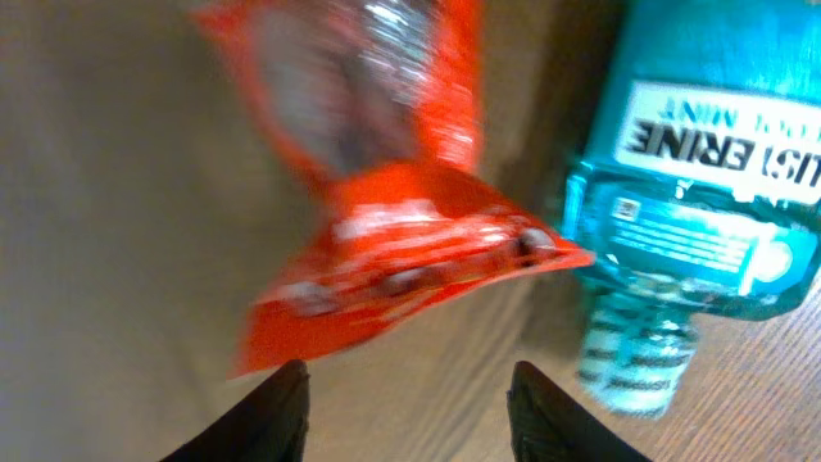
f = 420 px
If the gripper shifted slightly left, as seen from its camera, would its distance to the teal mouthwash bottle at (693, 193) become larger or smaller?
larger

If a robot used the blurred red packet at (386, 244)'s position as its estimate of where the teal mouthwash bottle at (693, 193) is, which way would that estimate be off in the image, left or right?
left

